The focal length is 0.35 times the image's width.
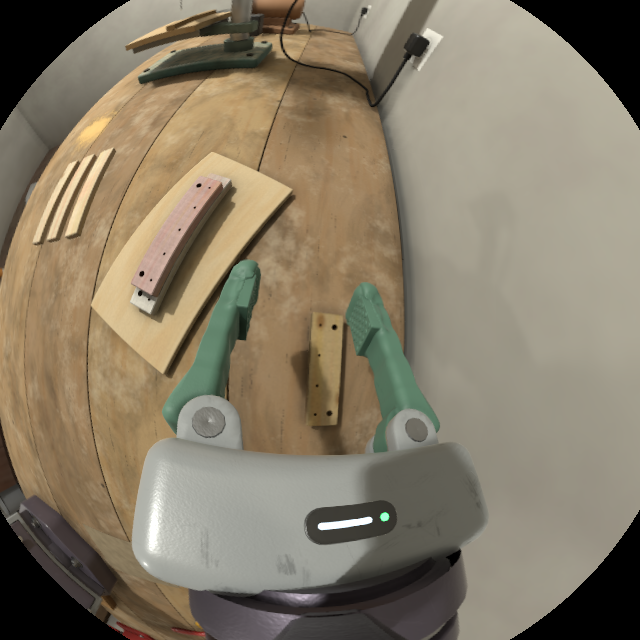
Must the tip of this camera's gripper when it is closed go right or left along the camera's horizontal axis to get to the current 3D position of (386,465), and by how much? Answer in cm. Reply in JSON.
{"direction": "right", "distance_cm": 2.4}

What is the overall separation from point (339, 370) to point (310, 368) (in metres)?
0.026

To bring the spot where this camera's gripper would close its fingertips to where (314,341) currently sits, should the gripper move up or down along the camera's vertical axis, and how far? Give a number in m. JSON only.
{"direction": "down", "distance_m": 0.034}

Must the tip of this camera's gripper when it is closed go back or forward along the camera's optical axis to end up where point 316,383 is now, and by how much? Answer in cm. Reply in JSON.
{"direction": "forward", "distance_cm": 5.1}

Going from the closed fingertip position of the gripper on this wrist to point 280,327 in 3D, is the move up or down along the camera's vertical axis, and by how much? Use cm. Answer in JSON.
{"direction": "down", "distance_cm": 2.3}

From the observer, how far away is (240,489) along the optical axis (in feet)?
0.102

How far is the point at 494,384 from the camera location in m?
0.118

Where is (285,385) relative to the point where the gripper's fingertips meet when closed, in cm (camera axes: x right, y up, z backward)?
(-2.2, -7.4, -5.5)

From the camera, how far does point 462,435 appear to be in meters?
0.136

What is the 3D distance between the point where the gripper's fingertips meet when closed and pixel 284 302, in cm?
6.8

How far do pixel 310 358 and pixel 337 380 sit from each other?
3.1cm

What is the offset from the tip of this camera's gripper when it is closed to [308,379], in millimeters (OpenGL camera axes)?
(-1, -67, -51)

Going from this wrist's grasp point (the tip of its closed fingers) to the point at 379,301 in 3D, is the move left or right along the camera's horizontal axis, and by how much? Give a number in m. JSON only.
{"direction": "right", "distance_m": 0.043}

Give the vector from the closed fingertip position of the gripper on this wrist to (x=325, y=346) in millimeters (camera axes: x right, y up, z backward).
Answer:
(13, -39, -56)

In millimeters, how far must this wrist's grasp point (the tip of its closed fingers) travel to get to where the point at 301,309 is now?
67

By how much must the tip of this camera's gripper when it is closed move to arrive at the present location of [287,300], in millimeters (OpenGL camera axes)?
(-21, 1, -65)

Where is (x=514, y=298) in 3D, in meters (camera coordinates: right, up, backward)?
(0.127, 0.014, -0.107)

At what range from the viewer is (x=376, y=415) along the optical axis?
0.673 feet

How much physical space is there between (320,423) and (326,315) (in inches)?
3.75

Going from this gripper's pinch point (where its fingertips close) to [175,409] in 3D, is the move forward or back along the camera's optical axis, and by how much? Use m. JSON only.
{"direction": "back", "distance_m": 0.083}
